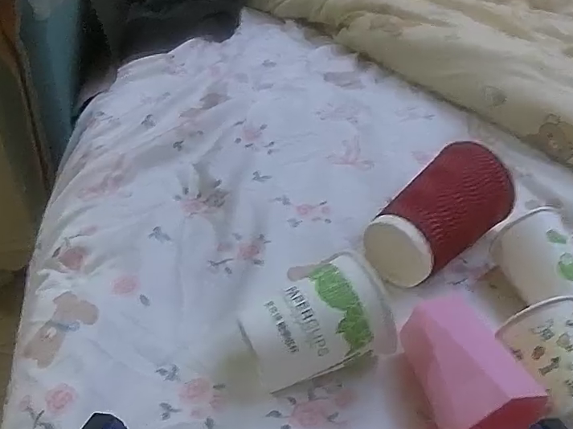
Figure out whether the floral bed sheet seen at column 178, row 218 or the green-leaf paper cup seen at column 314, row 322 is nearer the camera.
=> The green-leaf paper cup sits closer.
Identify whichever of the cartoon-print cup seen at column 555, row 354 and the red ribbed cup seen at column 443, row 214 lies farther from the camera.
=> Farther: the red ribbed cup
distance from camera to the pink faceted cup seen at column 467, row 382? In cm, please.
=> Roughly 26.9 cm from the viewpoint.
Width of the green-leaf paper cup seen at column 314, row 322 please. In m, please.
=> 0.060 m, roughly.
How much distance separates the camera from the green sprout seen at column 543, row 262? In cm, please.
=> Estimated at 35.1 cm.
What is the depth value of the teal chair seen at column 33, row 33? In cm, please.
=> 36.9 cm.
